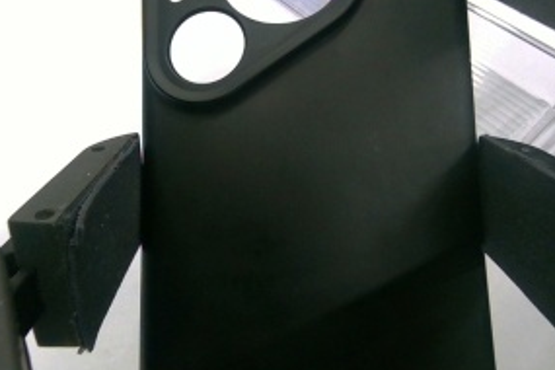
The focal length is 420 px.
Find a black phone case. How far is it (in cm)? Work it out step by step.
Position in the image: (316, 279)
Edge pixels: (145, 153), (476, 153)
Size in pixels = 476 − 145 = 331 px
Actual size ≈ 7.4 cm
Depth = focal length × actual size ÷ size in pixels = 420 × 7.4 ÷ 331 = 9.4 cm
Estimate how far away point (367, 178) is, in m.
0.093
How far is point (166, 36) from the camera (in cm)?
9.8
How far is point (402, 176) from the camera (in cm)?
9.3
